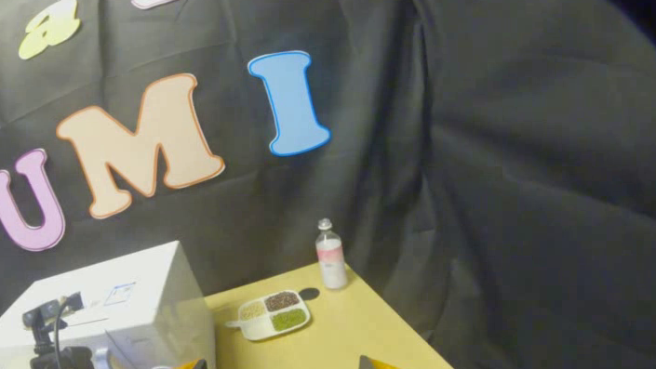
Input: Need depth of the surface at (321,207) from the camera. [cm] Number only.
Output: 79.7
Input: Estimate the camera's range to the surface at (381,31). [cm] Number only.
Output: 73.9
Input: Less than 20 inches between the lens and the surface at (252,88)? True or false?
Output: false
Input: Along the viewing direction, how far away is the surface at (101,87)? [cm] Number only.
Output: 54.0
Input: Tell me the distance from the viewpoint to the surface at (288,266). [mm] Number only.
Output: 797
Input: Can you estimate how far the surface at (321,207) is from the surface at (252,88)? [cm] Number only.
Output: 39.3
